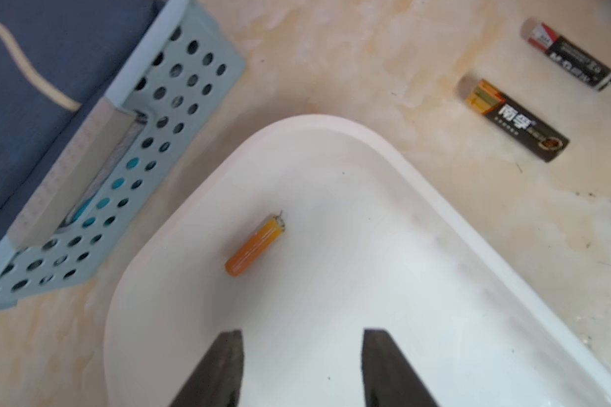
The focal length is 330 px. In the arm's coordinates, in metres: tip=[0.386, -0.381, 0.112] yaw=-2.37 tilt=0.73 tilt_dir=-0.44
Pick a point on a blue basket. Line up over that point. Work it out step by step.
Blue basket: pixel (177, 75)
Going straight down, the gripper lands at: (354, 292)
Offset right in the picture ≈ -0.084 m
Offset up in the picture ≈ 0.111 m
Picture right, in the arm's axes = (cos(yaw), sin(yaw)) = (cos(-2.37), sin(-2.37)) = (-0.717, -0.697)
Picture up, in the arm's axes = (-sin(yaw), cos(yaw)) = (0.697, -0.717)
Move = offset right · picture right + offset up · picture up = -0.084 · (-0.717, -0.697) + 0.111 · (0.697, -0.717) = (0.138, -0.021) m
Target = tip + move = (0.386, -0.381) + (0.138, -0.021) = (0.524, -0.402) m
Distance to move = √(0.138² + (-0.021)²) = 0.140 m
Lined up already (within 0.02 m)? 0.140 ≥ 0.02, so no
